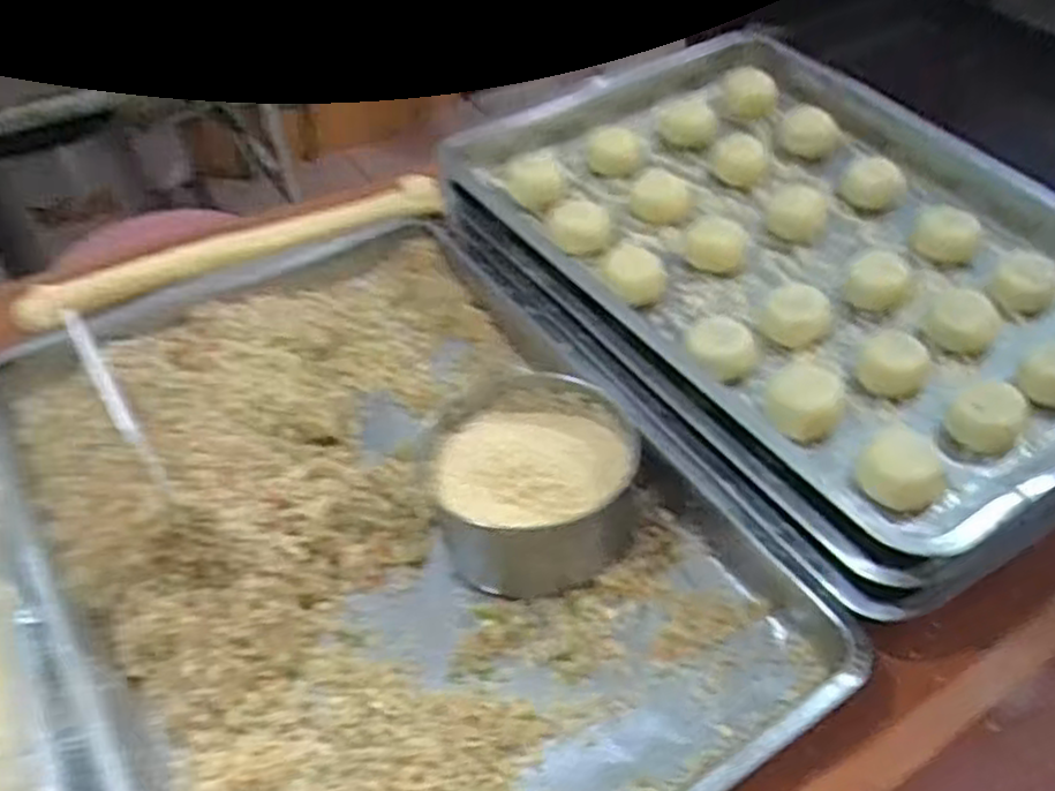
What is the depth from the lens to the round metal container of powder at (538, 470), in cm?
60.6
